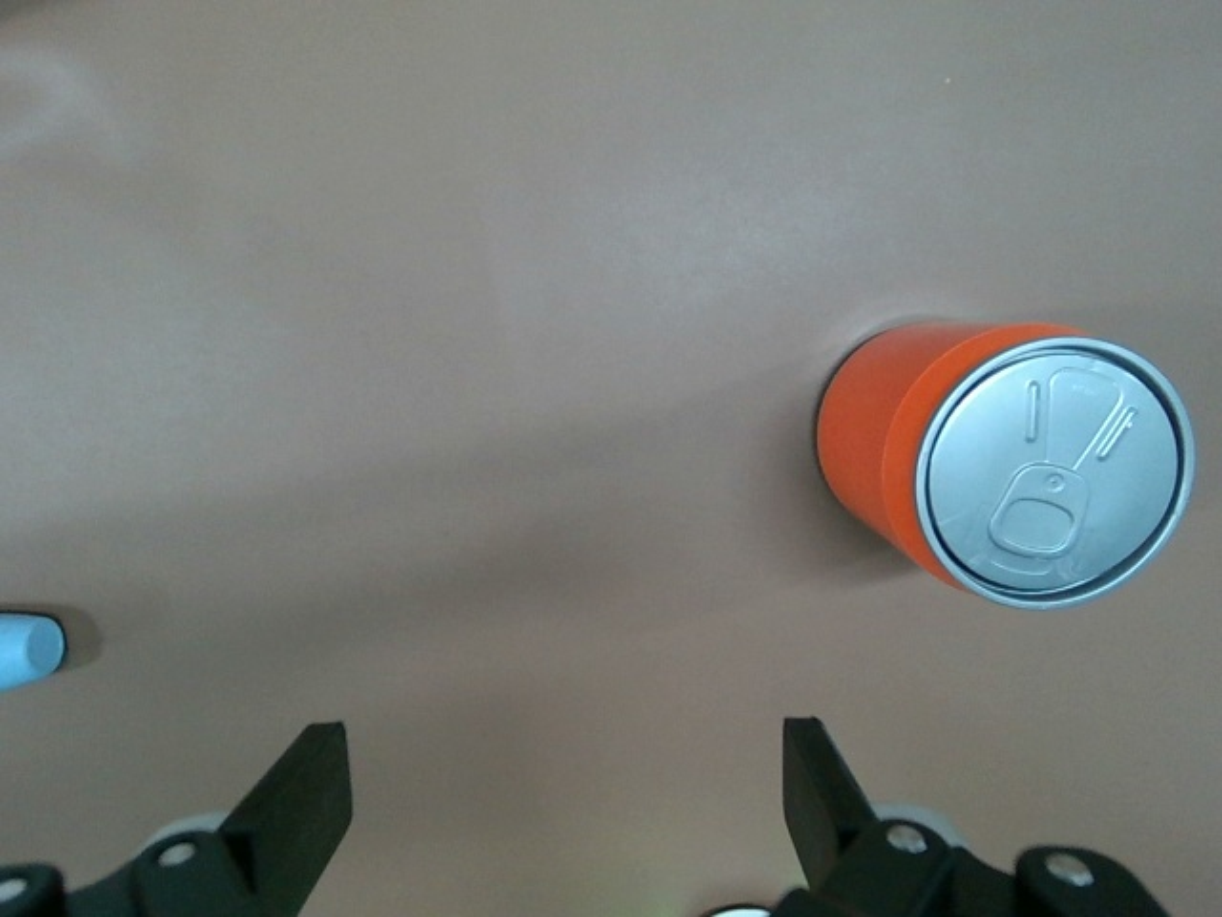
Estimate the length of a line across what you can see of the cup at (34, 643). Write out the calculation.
Real size ≈ 5.9 cm
Edges: (34, 612), (34, 681)
Size in pixels = 681 − 612 = 69 px
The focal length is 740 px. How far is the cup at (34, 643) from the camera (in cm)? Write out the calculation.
Distance = focal length × real size ÷ size in pixels = 740 × 5.9 ÷ 69 = 63.3 cm
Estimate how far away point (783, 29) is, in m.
0.576
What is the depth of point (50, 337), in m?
0.634
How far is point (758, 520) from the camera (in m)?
0.656
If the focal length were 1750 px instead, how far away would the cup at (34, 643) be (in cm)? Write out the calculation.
Distance = focal length × real size ÷ size in pixels = 1750 × 5.9 ÷ 69 = 149.6 cm
